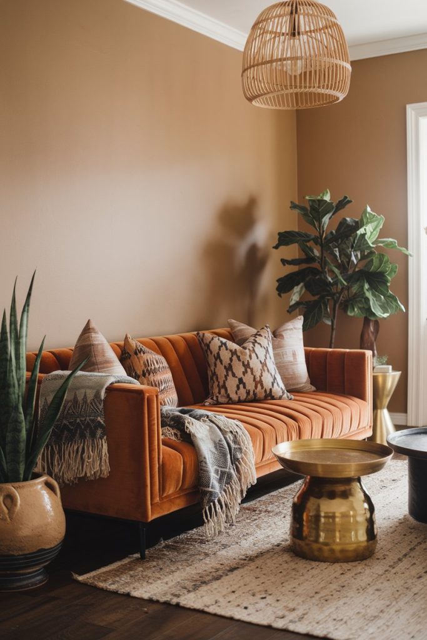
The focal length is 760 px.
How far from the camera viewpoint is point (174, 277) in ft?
15.2

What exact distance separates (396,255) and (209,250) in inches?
57.1

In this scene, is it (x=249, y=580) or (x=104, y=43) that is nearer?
(x=249, y=580)

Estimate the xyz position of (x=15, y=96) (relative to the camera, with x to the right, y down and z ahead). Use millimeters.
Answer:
(-922, -1044, 3533)

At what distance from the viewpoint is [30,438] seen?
111 inches

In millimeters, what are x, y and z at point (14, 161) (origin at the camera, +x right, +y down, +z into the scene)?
(-930, -739, 3529)

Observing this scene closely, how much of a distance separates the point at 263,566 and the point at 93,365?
110 cm

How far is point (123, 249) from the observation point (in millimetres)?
4215

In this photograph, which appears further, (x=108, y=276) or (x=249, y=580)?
(x=108, y=276)

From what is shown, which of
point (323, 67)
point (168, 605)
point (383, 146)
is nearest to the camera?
point (168, 605)

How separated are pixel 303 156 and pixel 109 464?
3710 millimetres

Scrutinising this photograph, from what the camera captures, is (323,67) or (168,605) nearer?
(168,605)

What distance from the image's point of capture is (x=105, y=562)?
2852mm

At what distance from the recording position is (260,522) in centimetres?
331

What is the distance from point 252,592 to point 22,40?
8.72 ft

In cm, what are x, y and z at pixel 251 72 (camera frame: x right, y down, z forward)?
(18, -118, 362)

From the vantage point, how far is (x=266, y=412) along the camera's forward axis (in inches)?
146

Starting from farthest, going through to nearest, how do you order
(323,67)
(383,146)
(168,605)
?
(383,146) > (323,67) > (168,605)

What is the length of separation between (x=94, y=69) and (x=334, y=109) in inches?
91.9

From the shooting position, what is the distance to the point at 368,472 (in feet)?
9.08

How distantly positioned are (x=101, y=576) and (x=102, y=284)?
5.86 feet

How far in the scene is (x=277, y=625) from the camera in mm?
2283

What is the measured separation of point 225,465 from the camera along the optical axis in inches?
122
